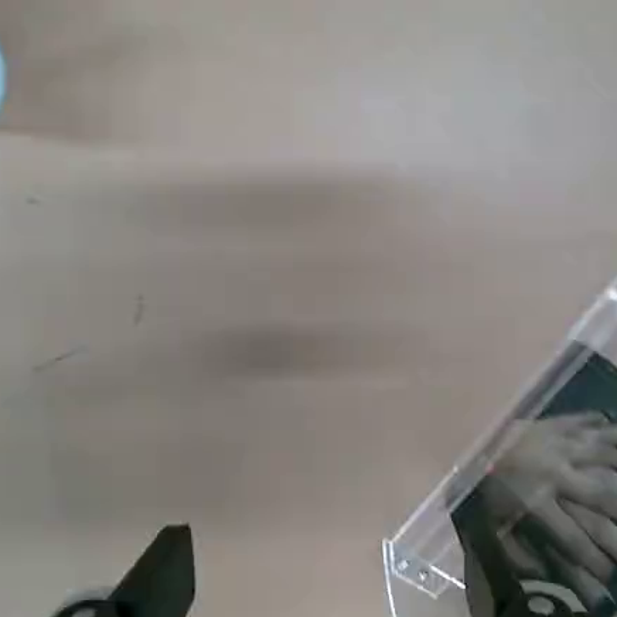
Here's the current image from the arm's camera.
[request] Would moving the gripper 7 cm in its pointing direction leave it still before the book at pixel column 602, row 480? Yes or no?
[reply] Yes
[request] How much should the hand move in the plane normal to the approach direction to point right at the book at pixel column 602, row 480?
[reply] Right: 14.7 cm, then down: 4.4 cm
